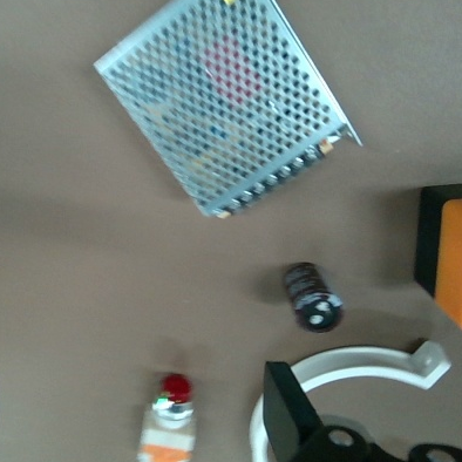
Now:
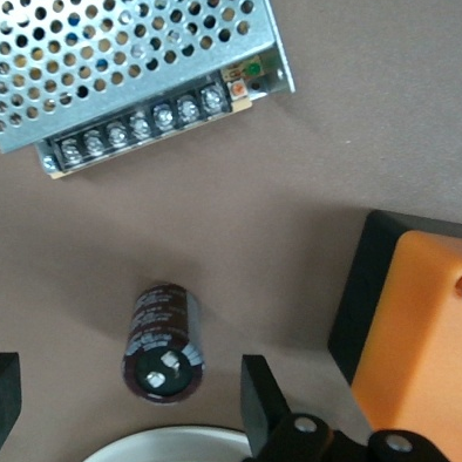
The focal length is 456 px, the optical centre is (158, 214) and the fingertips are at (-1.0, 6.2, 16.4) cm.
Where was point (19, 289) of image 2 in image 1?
[211, 287]
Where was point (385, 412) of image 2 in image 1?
[457, 307]
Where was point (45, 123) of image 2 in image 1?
[226, 195]
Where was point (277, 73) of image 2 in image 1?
[348, 135]
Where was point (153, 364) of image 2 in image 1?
[311, 311]
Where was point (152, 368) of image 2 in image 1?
[311, 313]
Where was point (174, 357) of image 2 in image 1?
[323, 304]
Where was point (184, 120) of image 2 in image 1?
[297, 168]
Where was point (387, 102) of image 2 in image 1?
[418, 122]
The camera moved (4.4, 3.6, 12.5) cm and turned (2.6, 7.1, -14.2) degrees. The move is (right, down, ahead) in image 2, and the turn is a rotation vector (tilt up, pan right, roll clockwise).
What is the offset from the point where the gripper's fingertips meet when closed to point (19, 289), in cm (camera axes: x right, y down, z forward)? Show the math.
Same point in image 1: (211, 287)
Lens distortion: small
Without the rotation = (211, 287) rotated by (-2.6, -7.1, 14.2) degrees = (133, 312)
Shift in x = 133 − 19 = 114 px
Pixels from centre = 133 − 158 = -25 px
Depth = (focal length × move right − pixels from centre × move ahead) / shift = (456 × 4.4 − (-25) × 12.5) / 114 = (2006.4 − (-312.5)) / 114 = 2318.9 / 114 = 20.3 cm
Right of the camera = (x − centre x) × depth / focal length = (19 − 158) × 20.3 / 456 = -6.2 cm
Down from the camera = (y − centre y) × depth / focal length = (289 − 214) × 20.3 / 456 = 3.3 cm
Offset = (right, down, depth) − fingertips = (-6.2, 3.3, 20.3) − (-1.0, 6.2, 16.4) = (-5.2, -2.9, 3.9) cm
Would closing now pinch that exact spot? no
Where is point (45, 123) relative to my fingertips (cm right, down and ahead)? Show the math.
Same point in image 1: (226, 195)
Lens distortion: small
Without the rotation = (226, 195) rotated by (-2.6, -7.1, 14.2) degrees = (170, 226)
Shift in x = 170 − 45 = 125 px
Pixels from centre = 170 − 158 = 12 px
Depth = (focal length × move right − pixels from centre × move ahead) / shift = (456 × 4.4 − 12 × 12.5) / 125 = (2006.4 − 150) / 125 = 1856.4 / 125 = 14.9 cm
Right of the camera = (x − centre x) × depth / focal length = (45 − 158) × 14.9 / 456 = -3.7 cm
Down from the camera = (y − centre y) × depth / focal length = (123 − 214) × 14.9 / 456 = -3.0 cm
Offset = (right, down, depth) − fingertips = (-3.7, -3.0, 14.9) − (-1.0, 6.2, 16.4) = (-2.7, -9.2, -1.5) cm
Would closing now pinch that exact spot? no
